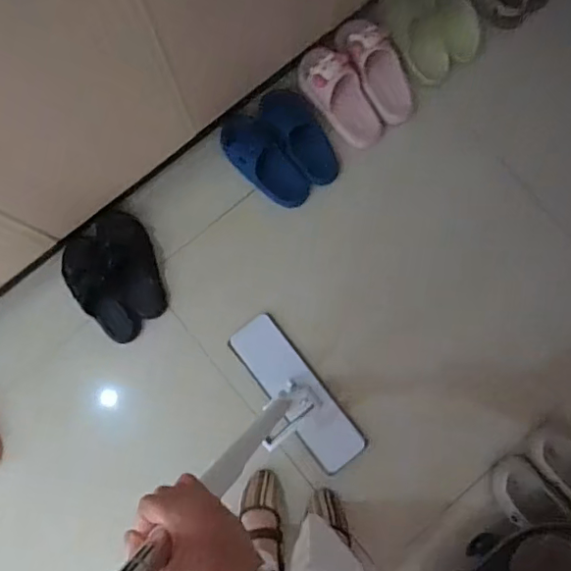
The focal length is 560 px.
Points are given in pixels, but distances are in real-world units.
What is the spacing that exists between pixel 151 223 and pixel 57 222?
191 mm

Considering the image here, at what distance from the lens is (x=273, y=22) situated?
1136 mm

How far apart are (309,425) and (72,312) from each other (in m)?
0.558

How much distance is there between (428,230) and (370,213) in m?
0.142

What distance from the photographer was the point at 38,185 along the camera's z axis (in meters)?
1.054

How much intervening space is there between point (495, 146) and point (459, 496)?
2.608 feet

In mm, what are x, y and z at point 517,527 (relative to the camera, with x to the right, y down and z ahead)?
(466, 485, 1126)

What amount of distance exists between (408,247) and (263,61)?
518 millimetres

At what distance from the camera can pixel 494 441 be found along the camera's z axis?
47.55 inches

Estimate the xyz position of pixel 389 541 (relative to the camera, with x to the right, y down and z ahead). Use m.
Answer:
(0.221, 0.540, 1.185)

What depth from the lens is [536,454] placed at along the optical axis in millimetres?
1157

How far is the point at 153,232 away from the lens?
48.12 inches

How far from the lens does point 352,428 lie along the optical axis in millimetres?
1180

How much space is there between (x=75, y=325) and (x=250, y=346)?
375 mm

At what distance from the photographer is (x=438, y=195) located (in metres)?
1.293

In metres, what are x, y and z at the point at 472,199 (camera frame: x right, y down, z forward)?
(0.434, -0.199, 1.302)

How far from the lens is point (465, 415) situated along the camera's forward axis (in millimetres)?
1231

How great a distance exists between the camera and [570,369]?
124.8 cm
